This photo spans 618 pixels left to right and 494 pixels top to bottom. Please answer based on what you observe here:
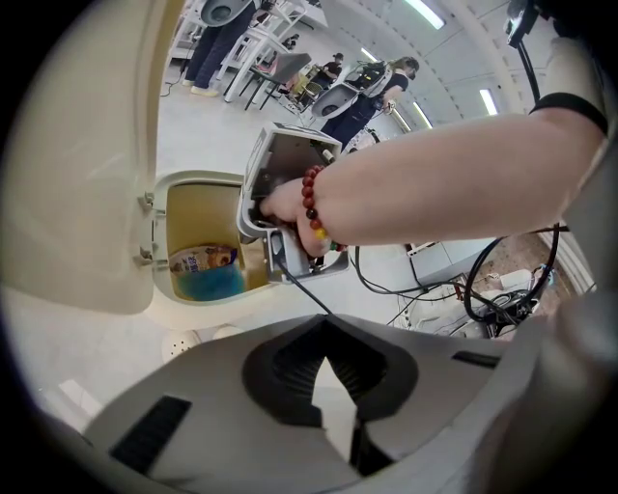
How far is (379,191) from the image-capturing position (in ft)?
0.262

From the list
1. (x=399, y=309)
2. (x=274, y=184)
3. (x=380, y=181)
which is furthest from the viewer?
(x=399, y=309)

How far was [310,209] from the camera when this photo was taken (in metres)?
0.113

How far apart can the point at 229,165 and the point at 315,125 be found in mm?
2488

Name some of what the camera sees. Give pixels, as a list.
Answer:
- red bead bracelet (311, 207)
- blue-and-white wrapper (204, 265)

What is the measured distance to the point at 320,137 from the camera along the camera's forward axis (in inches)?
4.49

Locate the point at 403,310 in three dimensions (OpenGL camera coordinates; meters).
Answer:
(0.895, -0.725, -1.313)

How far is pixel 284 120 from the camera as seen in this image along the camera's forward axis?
1.562 m

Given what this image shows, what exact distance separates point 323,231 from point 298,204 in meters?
0.034

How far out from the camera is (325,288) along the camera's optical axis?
781mm

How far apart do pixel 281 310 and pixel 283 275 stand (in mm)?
496

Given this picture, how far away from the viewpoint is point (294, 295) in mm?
612

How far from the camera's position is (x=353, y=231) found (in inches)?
3.97

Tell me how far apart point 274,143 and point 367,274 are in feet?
4.079

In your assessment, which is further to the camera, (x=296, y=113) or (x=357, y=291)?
(x=296, y=113)

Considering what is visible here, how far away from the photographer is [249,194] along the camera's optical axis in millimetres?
123

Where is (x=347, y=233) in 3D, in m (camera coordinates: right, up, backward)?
(0.022, 0.006, -0.104)

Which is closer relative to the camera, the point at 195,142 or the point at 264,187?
the point at 264,187
